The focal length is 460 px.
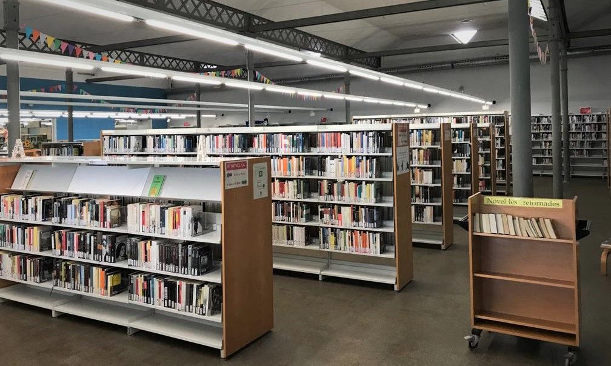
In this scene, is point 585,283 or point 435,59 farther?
point 435,59

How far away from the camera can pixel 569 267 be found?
438 centimetres

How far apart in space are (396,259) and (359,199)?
99 centimetres

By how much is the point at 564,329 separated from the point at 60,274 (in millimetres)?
5387

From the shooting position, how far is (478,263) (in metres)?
4.70

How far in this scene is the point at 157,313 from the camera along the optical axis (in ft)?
16.9

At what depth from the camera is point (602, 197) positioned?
525 inches

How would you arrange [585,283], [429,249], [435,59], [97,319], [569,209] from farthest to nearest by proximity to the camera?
[435,59] → [429,249] → [585,283] → [97,319] → [569,209]

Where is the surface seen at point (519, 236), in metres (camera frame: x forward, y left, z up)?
(4.34, -2.00, -0.50)

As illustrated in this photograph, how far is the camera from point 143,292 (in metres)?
4.82

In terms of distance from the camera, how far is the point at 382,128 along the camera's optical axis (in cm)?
634

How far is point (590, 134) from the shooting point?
18.3m

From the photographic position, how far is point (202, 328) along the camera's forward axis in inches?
186

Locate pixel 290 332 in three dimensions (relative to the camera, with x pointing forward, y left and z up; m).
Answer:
(4.87, 0.16, -1.58)

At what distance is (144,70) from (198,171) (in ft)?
7.50

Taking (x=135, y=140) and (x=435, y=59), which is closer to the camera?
(x=135, y=140)

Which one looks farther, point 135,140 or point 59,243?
point 135,140

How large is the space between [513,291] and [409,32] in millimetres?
15117

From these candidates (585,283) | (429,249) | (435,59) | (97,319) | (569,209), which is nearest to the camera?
(569,209)

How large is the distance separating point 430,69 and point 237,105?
10.4 metres

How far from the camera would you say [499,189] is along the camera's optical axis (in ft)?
48.8

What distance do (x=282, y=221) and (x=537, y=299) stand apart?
147 inches

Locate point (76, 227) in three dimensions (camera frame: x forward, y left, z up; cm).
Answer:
(536, 264, -51)
